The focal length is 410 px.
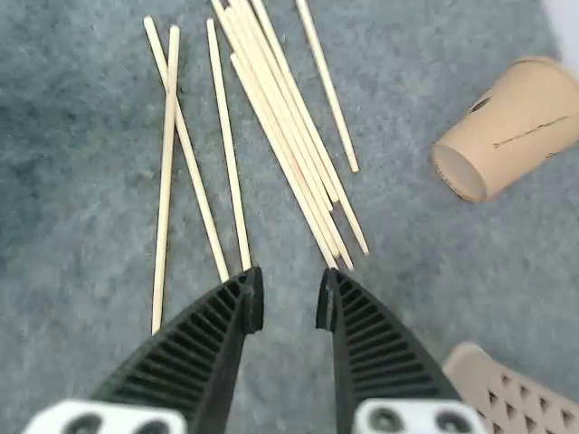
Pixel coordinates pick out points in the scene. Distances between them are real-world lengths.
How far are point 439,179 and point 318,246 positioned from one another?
0.112m

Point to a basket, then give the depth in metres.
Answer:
[507,390], 0.277 metres

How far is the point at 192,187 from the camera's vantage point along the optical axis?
26.2 centimetres

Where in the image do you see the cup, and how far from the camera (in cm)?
(507, 127), 26.9 cm

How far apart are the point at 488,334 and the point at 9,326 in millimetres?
342

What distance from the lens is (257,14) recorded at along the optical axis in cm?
26.5

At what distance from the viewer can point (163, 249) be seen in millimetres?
254

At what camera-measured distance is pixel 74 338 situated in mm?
246

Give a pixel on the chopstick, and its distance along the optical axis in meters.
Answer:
[269, 127], 0.270 meters

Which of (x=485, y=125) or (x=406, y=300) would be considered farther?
(x=406, y=300)

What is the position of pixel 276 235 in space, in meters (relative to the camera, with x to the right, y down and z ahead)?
(-0.015, 0.012, 0.280)

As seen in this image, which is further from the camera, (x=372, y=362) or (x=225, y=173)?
(x=225, y=173)

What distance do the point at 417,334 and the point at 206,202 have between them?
0.628ft

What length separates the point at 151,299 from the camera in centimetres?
25.8

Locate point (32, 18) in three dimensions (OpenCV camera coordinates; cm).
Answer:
(-15.2, -11.3, 23.1)

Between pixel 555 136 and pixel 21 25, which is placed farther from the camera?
pixel 555 136

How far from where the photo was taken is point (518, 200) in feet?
1.125

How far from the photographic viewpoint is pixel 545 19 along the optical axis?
341 millimetres

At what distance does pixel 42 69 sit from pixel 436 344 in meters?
0.329

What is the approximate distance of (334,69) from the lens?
28.7cm
